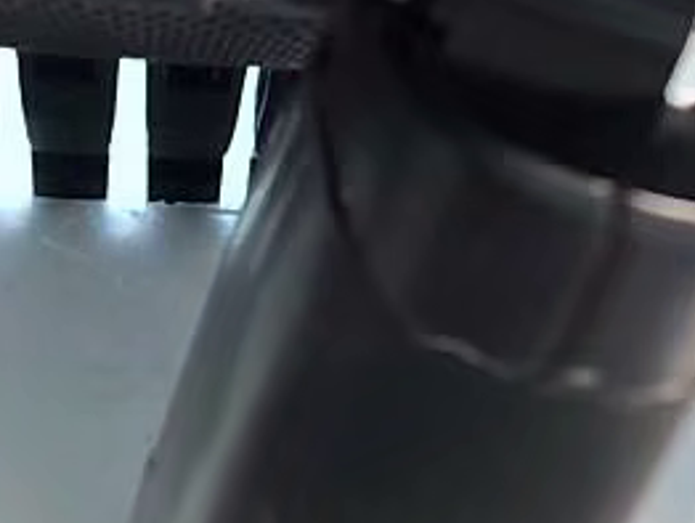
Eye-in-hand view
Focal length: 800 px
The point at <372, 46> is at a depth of 0.054 metres.
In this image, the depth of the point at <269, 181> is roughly 0.063 metres.
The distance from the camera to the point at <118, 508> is 0.099 metres.
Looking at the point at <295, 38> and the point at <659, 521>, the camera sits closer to the point at <295, 38>.
